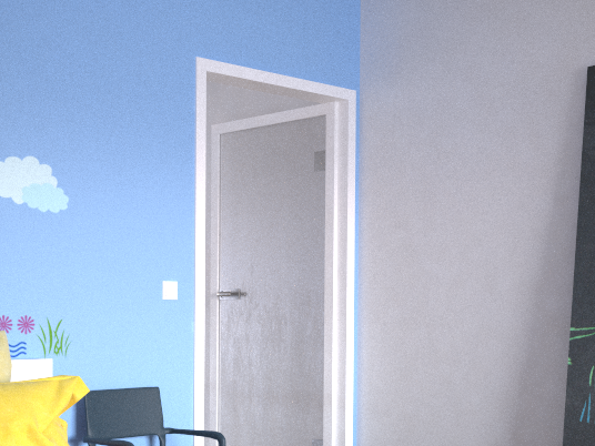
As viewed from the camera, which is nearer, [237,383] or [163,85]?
[163,85]

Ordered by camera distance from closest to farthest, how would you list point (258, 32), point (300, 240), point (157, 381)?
point (157, 381) → point (258, 32) → point (300, 240)

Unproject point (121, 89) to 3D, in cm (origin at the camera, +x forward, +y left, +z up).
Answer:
(416, 74, 56)

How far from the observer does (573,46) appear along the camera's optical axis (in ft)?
14.2

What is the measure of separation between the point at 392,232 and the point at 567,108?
106cm

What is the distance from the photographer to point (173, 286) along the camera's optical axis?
4.27 m

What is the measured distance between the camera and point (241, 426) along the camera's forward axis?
5.45 metres

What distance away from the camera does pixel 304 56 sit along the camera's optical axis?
16.2 feet

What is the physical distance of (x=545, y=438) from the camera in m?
4.25

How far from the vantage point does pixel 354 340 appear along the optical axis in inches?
199

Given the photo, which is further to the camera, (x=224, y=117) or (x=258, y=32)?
(x=224, y=117)

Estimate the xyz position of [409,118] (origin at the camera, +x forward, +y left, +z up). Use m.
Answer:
(4.94, -0.54, 0.50)

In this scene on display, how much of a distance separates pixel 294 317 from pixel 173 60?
1.59 m

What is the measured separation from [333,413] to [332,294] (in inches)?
24.1

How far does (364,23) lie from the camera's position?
5.20m

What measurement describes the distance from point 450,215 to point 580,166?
68 centimetres

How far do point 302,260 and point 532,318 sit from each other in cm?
135

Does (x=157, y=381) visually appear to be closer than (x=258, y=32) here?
Yes

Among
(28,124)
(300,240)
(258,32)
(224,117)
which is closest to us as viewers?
(28,124)

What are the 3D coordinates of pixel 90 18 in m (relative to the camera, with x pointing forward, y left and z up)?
(4.08, 0.85, 0.84)

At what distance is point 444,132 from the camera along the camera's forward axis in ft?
15.7

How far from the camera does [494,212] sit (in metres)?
4.54

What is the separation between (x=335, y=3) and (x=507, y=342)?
191 centimetres
